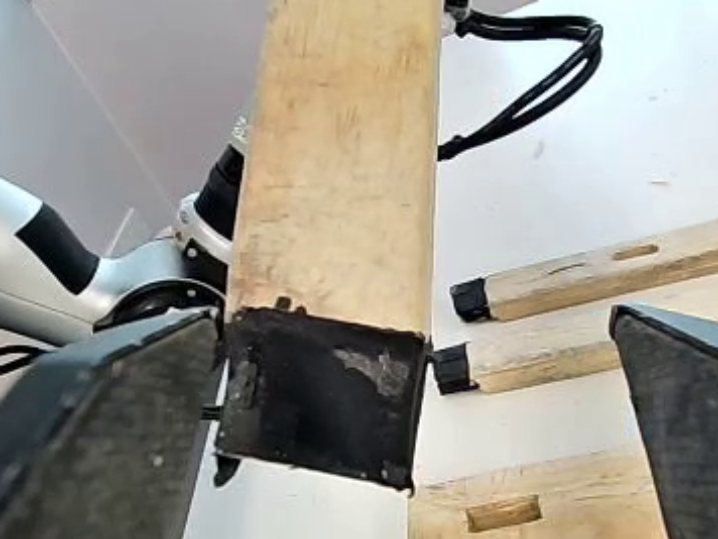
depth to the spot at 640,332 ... 0.090 metres
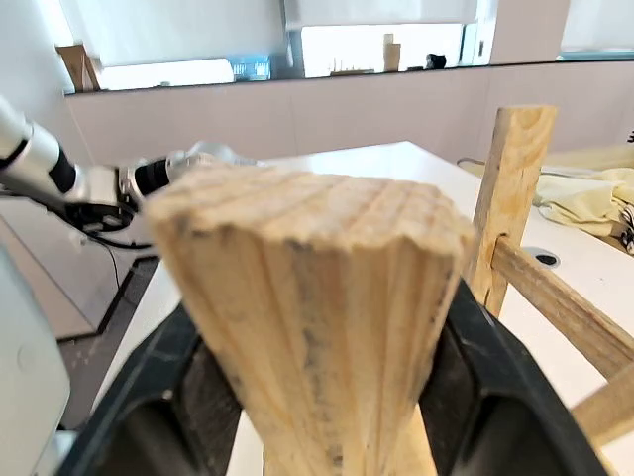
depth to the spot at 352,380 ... 0.063 metres
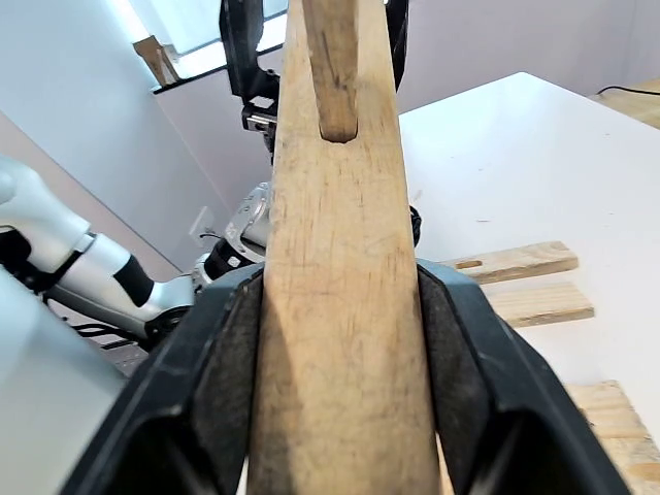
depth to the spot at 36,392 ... 0.192 metres
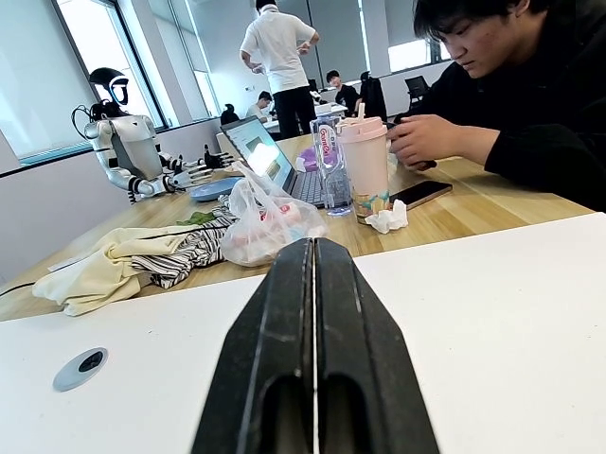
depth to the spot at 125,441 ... 0.255 metres
